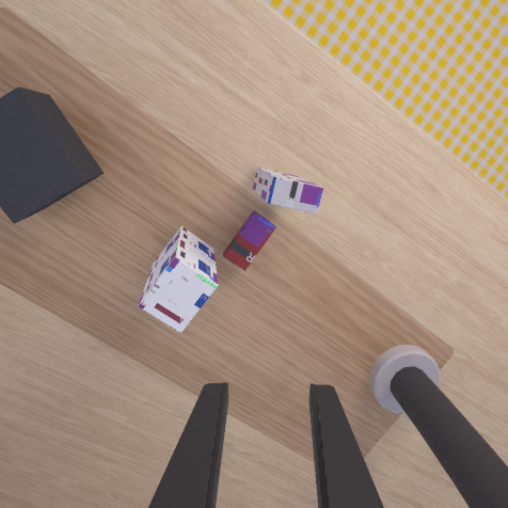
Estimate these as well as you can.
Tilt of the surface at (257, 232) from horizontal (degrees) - 0°
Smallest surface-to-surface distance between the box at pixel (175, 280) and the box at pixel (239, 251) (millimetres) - 12 mm
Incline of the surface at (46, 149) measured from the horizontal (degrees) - 0°
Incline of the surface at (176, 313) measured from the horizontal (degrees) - 0°
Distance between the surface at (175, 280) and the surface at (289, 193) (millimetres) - 121 mm
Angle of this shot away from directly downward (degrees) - 17°
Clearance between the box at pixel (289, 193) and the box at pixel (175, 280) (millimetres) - 80 mm
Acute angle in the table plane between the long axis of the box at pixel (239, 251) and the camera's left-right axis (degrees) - 54°
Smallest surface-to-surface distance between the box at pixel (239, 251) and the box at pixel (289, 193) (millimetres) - 23 mm
